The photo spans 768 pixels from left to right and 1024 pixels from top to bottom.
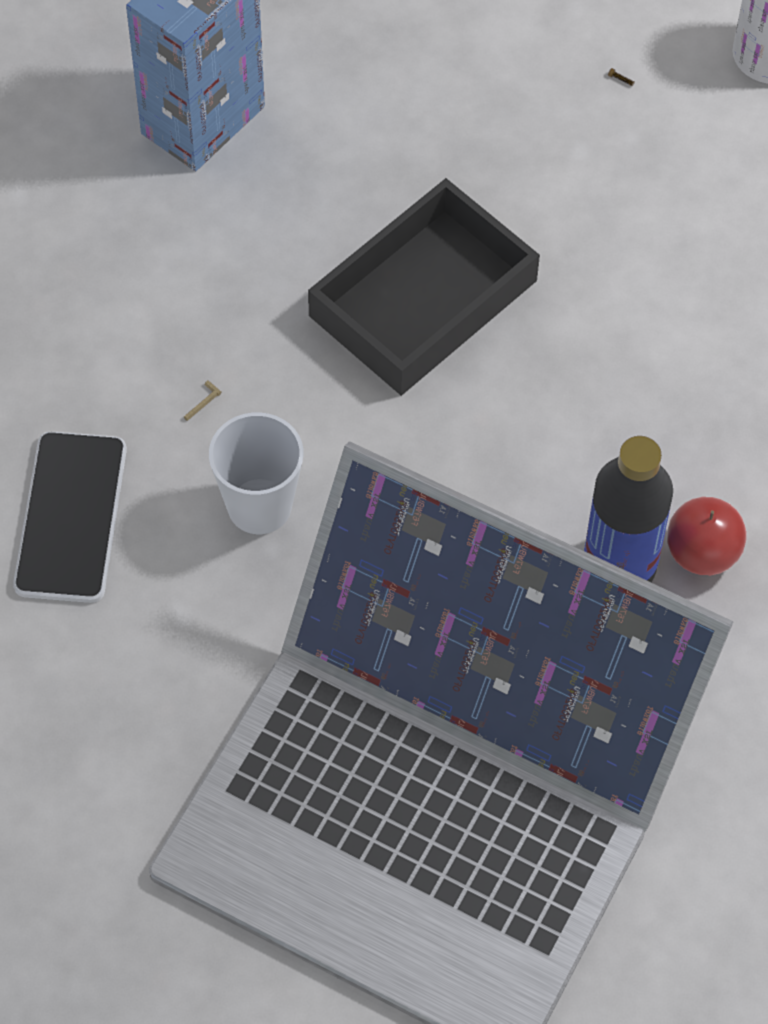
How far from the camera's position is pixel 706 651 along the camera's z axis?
182.4 centimetres

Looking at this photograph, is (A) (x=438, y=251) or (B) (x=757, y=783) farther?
(A) (x=438, y=251)

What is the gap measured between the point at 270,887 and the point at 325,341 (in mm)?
470

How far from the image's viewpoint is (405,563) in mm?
1894

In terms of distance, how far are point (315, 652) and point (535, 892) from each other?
24.4 cm

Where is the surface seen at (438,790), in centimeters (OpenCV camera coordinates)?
(4.0, 20.3, 191.6)

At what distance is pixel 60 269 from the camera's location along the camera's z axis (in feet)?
7.037

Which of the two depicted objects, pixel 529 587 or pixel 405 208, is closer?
pixel 529 587

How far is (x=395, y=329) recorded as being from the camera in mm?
2117

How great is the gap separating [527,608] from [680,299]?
1.270 feet

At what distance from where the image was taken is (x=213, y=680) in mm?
1970

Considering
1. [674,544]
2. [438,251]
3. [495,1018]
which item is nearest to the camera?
[495,1018]

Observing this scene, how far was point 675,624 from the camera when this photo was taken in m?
1.825

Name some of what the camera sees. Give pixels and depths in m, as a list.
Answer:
- phone (70, 517): 2.025 m
- bottle (631, 509): 1.897 m

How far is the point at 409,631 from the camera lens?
191.5cm

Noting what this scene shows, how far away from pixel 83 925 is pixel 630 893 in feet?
1.288

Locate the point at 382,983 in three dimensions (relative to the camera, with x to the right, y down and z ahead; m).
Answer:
(-0.001, 0.331, 1.845)

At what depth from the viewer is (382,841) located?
6.218 feet
